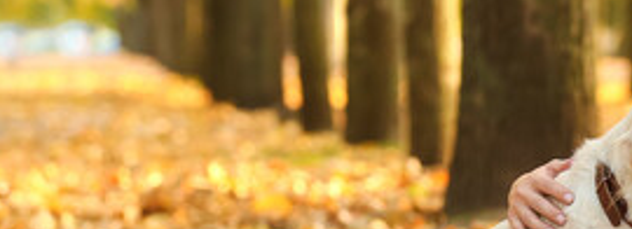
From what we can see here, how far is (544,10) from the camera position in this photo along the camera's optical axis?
27.6 feet

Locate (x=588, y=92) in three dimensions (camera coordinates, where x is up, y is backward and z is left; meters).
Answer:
(0.14, -8.51, -1.66)

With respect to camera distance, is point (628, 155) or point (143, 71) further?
point (143, 71)

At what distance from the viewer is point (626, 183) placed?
11.8ft

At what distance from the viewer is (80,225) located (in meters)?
9.76

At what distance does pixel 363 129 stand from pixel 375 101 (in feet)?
1.06

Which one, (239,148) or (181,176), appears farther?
(239,148)

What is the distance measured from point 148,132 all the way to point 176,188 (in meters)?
7.52

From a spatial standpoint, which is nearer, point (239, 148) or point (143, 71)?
point (239, 148)

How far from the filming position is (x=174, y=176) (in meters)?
12.4

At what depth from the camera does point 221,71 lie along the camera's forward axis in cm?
2316

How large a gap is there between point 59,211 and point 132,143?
6.49 meters

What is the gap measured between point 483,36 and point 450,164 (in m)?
0.90

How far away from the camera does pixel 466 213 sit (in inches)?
347

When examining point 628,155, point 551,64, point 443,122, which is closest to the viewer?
point 628,155

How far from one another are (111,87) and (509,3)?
90.6 feet

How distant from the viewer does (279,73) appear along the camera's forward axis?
20429 mm

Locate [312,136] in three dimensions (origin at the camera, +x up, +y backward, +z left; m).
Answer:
(-0.26, -16.61, 0.04)

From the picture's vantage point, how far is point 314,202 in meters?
10.3

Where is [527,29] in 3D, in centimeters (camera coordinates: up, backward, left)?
(52, -843, -128)

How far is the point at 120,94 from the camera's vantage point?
3083 cm

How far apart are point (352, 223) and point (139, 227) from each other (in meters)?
1.49

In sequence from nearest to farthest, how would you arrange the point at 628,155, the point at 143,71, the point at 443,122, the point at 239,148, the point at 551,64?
1. the point at 628,155
2. the point at 551,64
3. the point at 443,122
4. the point at 239,148
5. the point at 143,71
